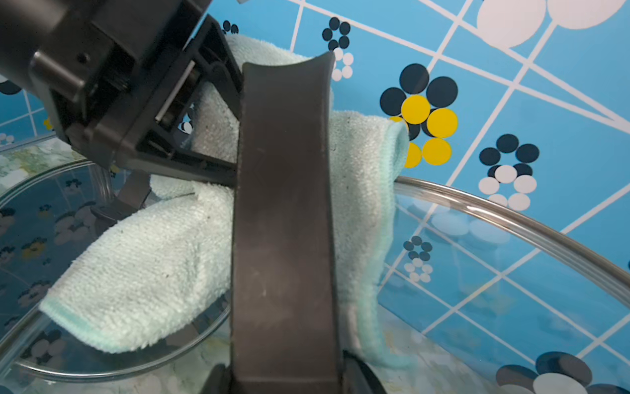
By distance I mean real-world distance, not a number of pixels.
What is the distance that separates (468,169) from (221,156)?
35.4cm

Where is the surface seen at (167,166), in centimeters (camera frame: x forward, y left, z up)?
(13.0, 6.1, 1.2)

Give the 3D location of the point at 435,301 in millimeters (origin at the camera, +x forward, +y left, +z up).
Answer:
(523, -172, -143)

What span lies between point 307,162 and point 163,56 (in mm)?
76

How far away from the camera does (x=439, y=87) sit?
406 millimetres

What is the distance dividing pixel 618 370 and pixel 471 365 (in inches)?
6.27

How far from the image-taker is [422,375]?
0.501 metres

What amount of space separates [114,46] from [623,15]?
413 mm

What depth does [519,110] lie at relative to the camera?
15.16 inches

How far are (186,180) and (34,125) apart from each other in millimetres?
704

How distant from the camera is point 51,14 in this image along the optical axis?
4.08 inches

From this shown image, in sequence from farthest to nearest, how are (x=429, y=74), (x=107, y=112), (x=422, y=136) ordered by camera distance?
1. (x=422, y=136)
2. (x=429, y=74)
3. (x=107, y=112)

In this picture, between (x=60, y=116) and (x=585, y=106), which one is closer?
(x=60, y=116)

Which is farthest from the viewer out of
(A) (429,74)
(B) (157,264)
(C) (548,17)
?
(A) (429,74)

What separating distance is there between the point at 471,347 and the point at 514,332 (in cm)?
6.5

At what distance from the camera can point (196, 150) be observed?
158 mm

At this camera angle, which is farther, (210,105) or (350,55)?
(350,55)

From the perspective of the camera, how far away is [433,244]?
1.600ft

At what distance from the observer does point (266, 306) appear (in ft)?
0.295

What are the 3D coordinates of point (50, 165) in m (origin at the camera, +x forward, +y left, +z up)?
(0.522, 0.462, 0.052)

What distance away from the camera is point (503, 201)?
429 millimetres

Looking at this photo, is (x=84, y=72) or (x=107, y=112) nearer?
(x=84, y=72)

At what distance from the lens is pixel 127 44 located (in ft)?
0.321
